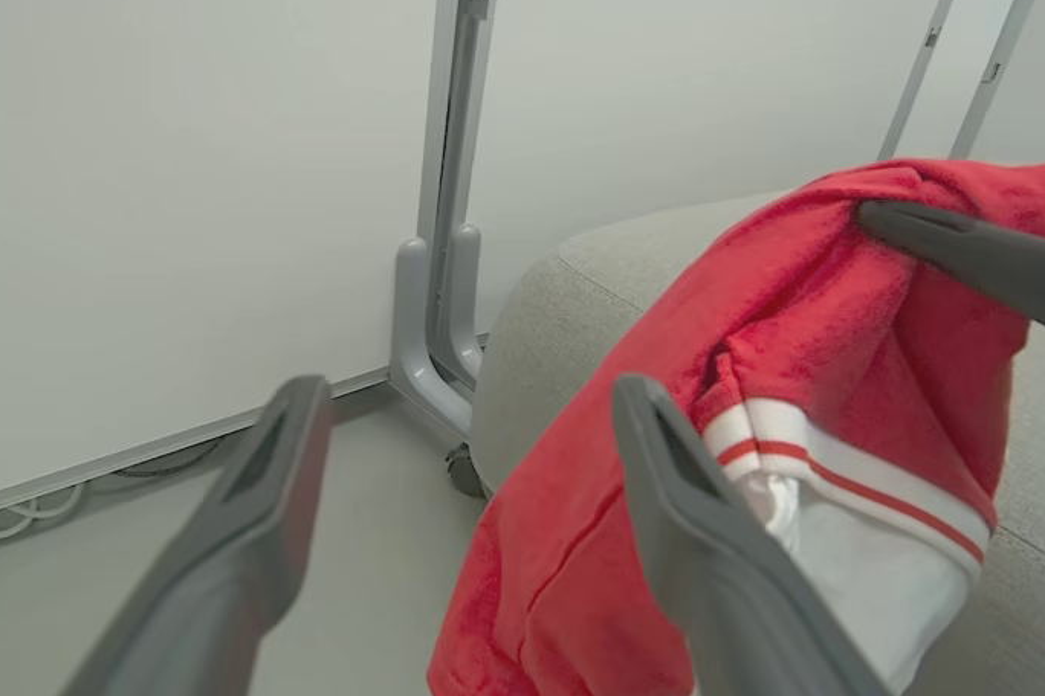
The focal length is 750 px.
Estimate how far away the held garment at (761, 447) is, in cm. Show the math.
Real size ≈ 12.1 cm
Edges: (625, 336), (959, 608)
Size in the image = sqrt((959 - 625)^2 + (608 - 336)^2) = 431 px
Distance from the camera = focal length * real size / size in the image = 750 * 12.1 / 431 = 21.1 cm
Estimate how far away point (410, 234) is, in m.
0.819
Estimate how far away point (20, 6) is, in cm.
49.4
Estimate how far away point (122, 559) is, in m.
0.697
